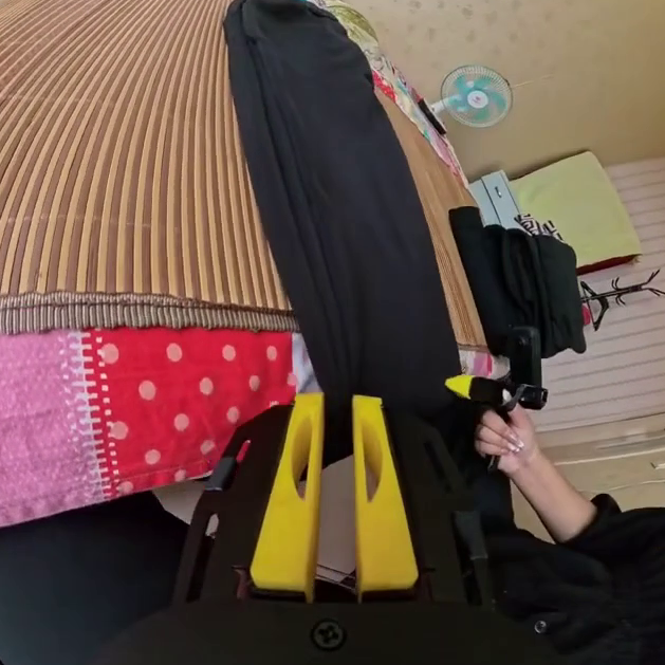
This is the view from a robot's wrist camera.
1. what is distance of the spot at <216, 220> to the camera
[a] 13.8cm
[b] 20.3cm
b
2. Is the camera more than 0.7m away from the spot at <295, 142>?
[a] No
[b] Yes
a
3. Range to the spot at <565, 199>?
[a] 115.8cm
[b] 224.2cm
b
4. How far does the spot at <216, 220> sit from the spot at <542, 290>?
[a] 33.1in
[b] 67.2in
a
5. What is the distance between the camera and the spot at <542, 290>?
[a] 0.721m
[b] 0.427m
a
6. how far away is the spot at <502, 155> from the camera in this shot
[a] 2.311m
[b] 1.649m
a
